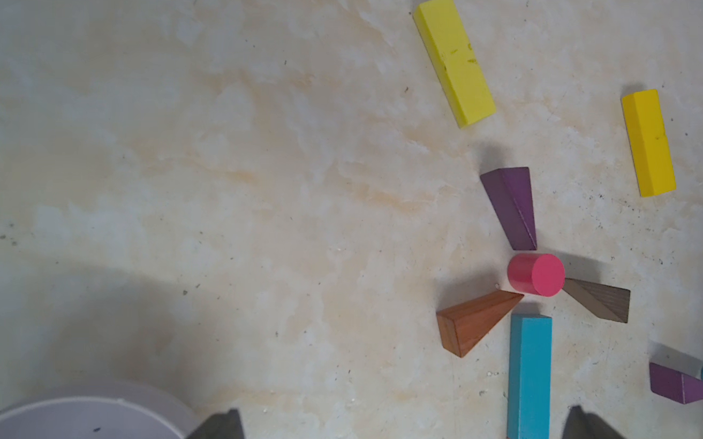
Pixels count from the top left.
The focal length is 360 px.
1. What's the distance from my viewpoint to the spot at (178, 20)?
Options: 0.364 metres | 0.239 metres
0.239 metres
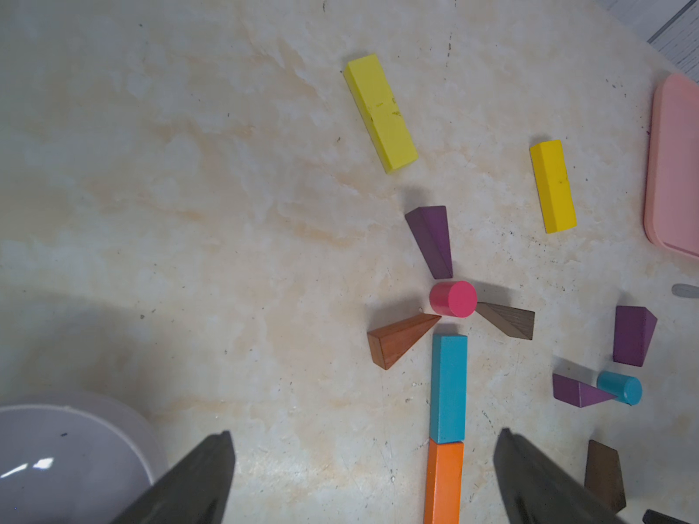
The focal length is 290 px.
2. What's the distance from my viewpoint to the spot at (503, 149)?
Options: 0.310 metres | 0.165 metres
0.310 metres
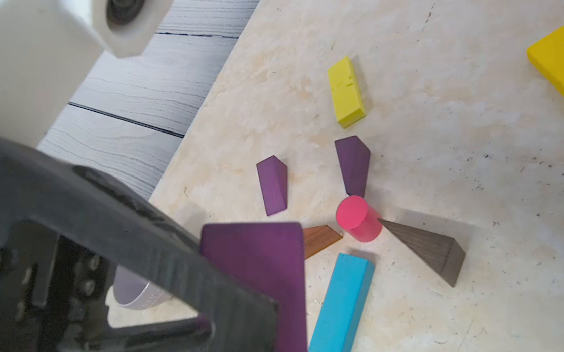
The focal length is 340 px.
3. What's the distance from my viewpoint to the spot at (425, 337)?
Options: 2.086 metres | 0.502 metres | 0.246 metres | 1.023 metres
0.246 metres
